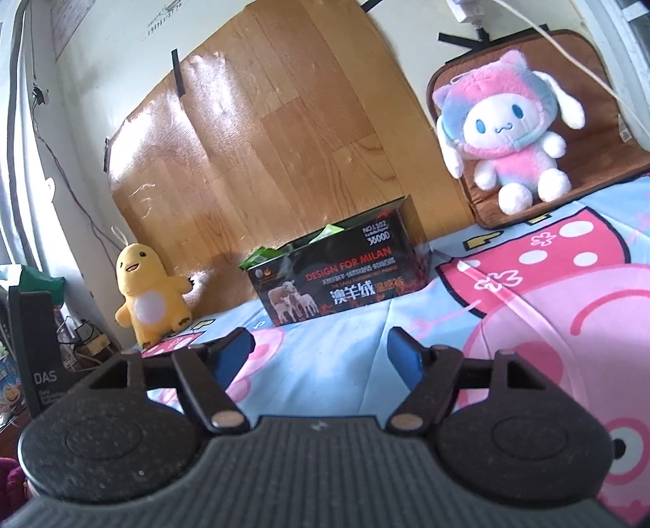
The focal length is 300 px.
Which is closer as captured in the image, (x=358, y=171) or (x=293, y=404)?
(x=293, y=404)

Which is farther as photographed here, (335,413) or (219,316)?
(219,316)

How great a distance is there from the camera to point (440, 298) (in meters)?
0.245

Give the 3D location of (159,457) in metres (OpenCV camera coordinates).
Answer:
(-0.029, 0.036, 0.041)

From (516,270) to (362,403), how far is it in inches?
6.57

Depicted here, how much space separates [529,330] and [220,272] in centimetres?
60.2

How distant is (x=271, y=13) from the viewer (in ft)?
1.329

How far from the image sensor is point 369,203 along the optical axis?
50.1 cm

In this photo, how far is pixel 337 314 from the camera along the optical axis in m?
0.315

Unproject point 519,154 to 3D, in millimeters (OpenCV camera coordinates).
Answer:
(250, -132, 295)

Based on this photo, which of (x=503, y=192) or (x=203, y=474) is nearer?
(x=203, y=474)

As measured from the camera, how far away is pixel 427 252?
13.30 inches

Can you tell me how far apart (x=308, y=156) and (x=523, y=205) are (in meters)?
0.350

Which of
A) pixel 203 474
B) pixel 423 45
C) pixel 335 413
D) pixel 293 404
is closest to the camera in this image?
pixel 203 474

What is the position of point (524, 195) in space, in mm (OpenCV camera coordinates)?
(258, -82, 305)

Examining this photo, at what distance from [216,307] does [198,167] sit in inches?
11.78

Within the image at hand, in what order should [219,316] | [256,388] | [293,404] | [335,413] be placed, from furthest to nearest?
[219,316]
[256,388]
[293,404]
[335,413]

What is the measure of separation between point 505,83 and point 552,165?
0.389 ft

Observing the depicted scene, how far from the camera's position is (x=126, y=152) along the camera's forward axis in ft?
2.022

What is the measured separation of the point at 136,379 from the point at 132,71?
2.603 feet

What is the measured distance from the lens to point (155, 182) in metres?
0.621

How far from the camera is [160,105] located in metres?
0.543

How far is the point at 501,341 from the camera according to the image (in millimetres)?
155
